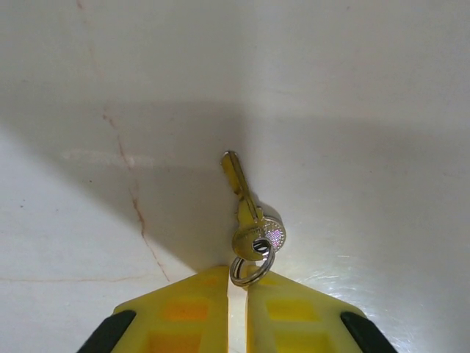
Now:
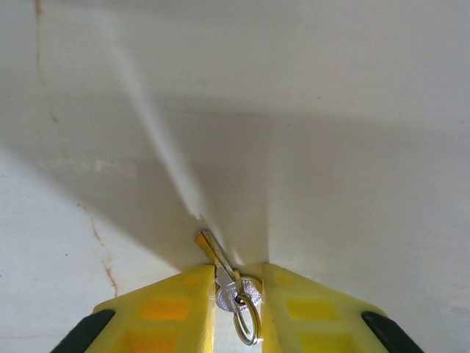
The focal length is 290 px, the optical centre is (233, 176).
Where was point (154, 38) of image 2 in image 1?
out of view
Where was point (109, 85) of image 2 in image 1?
out of view
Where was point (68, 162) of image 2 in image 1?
[94, 61]
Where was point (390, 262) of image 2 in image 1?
[462, 196]
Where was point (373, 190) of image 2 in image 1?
[449, 98]
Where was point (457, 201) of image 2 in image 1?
out of view
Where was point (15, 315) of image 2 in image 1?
[37, 254]
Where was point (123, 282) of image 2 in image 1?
[151, 217]
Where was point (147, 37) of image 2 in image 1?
out of view
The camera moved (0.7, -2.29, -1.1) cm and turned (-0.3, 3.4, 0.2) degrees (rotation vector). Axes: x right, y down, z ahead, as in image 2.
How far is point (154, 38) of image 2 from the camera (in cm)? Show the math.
Same point in image 1: out of view, so can't triangulate
Depth ≈ 6.2 cm
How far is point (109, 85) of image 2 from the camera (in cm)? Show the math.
Same point in image 1: out of view, so can't triangulate
Depth ≈ 6.6 cm
